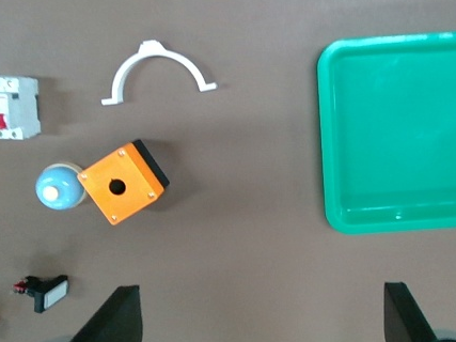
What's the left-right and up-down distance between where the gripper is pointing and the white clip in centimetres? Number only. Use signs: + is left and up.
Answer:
[16.5, 13.5]
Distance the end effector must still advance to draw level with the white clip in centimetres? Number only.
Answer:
38.9
